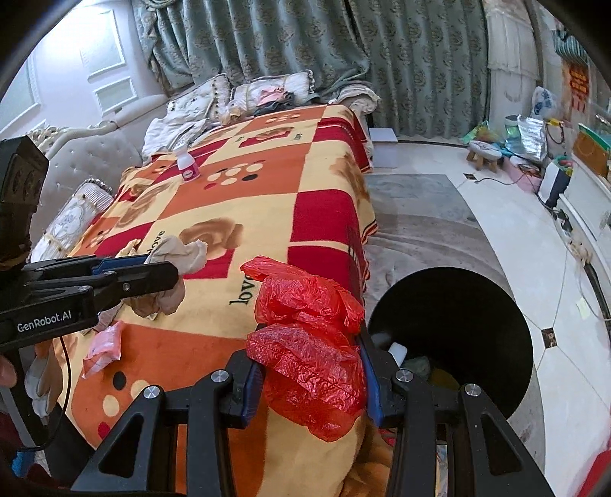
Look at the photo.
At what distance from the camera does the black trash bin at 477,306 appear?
24.0 centimetres
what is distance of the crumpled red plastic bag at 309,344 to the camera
8.6 centimetres
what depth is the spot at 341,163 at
43.8 centimetres
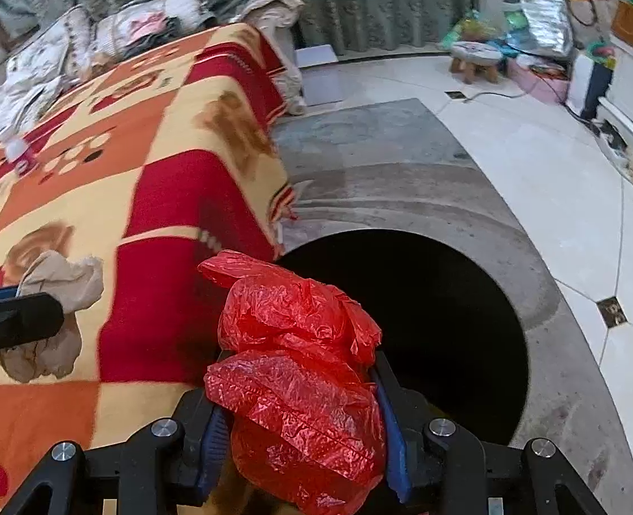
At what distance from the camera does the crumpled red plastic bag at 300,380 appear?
8.8 centimetres
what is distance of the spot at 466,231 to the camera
84.6 centimetres
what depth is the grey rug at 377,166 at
106.0 centimetres
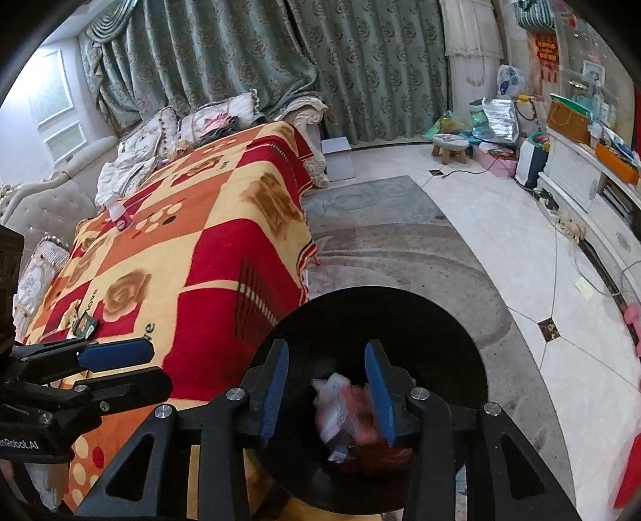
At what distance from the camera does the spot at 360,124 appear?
170.5 centimetres
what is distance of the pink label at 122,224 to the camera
46.7 centimetres
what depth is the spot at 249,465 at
15.6 centimetres
